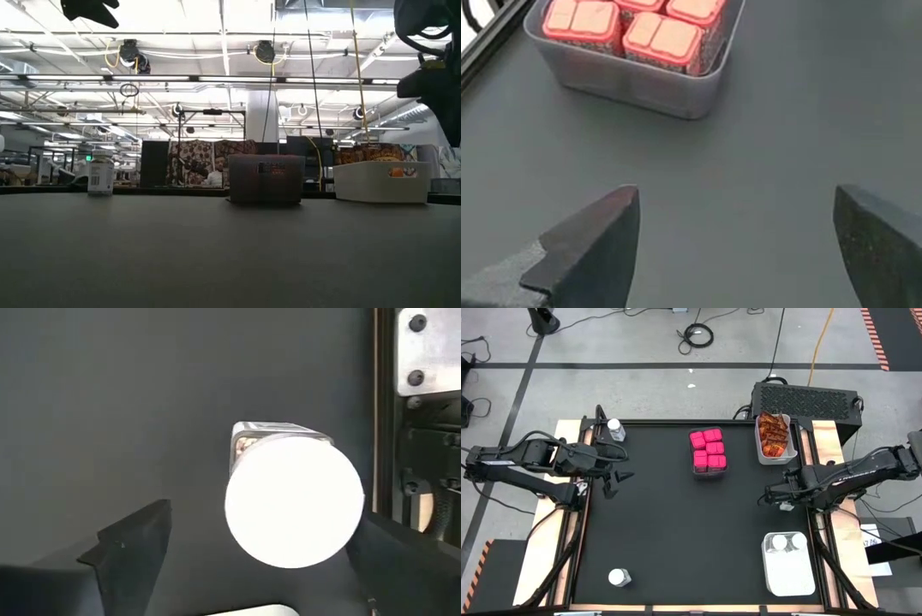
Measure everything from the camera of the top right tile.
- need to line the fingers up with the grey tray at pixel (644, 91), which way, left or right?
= left
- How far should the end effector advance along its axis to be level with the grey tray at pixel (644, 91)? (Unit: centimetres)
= 31.9
